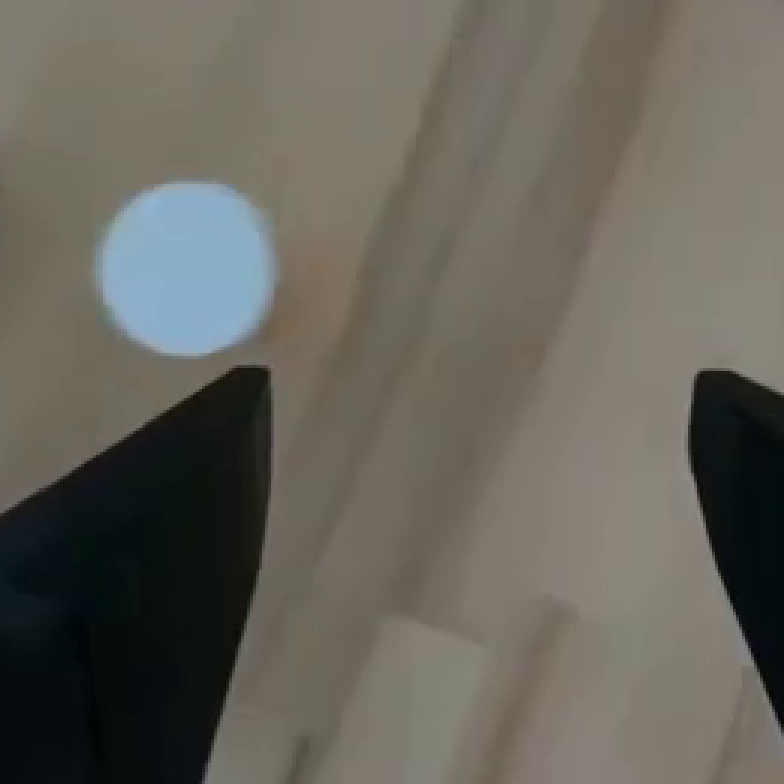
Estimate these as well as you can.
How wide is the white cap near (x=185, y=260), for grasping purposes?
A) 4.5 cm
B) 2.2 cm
A

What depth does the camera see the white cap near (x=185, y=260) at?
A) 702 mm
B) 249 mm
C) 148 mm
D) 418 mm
B

